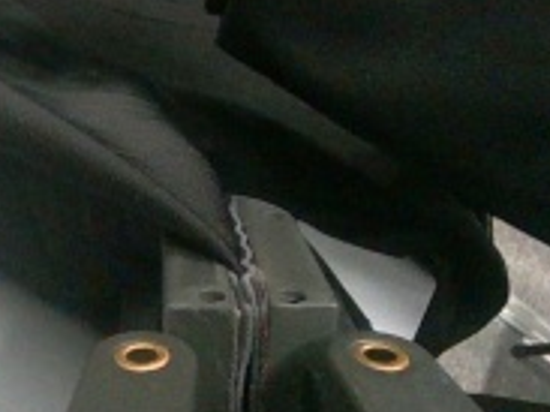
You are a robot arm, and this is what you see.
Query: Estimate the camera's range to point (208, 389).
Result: Roughly 85mm.
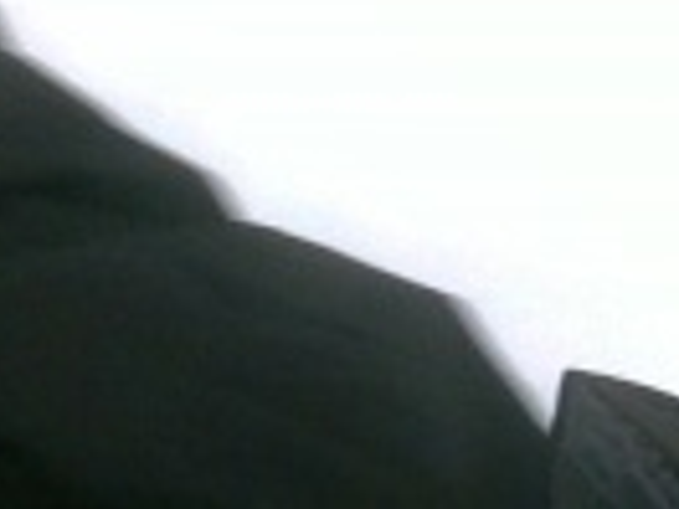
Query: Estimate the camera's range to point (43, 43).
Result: Roughly 284mm.
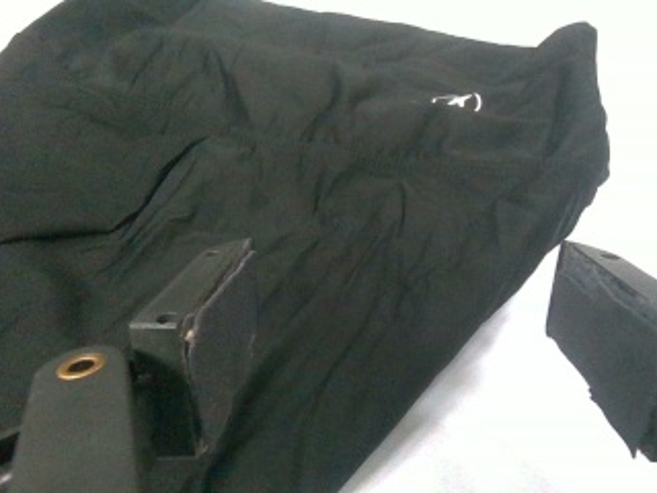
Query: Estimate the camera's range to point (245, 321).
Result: Roughly 108mm.
